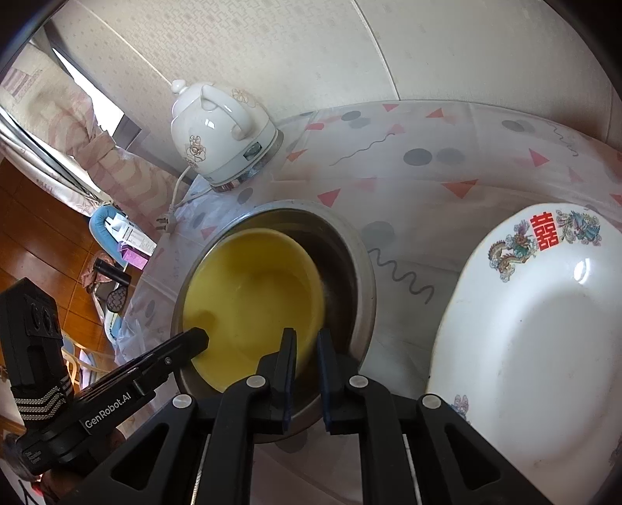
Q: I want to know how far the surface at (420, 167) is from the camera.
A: roughly 7.8 inches
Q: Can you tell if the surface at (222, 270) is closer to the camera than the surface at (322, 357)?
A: no
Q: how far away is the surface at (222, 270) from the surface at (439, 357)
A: roughly 6.5 inches
